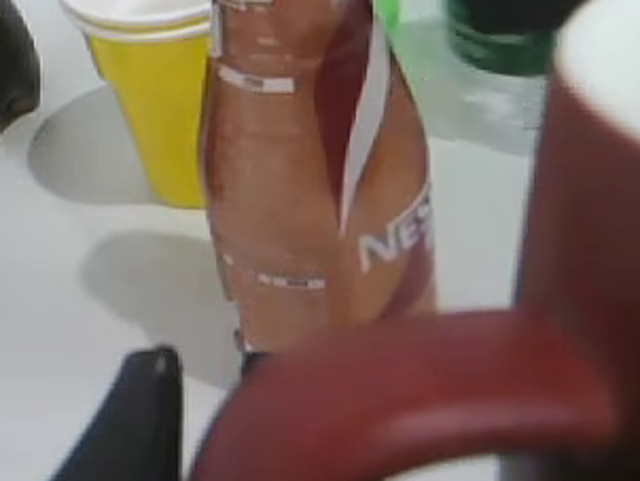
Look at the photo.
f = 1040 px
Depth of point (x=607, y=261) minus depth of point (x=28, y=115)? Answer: -31.4 centimetres
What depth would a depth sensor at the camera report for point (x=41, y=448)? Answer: 28.1 centimetres
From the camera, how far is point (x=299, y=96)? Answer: 21.8 centimetres
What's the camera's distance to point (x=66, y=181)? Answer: 36.1 centimetres
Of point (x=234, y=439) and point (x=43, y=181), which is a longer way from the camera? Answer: point (x=43, y=181)
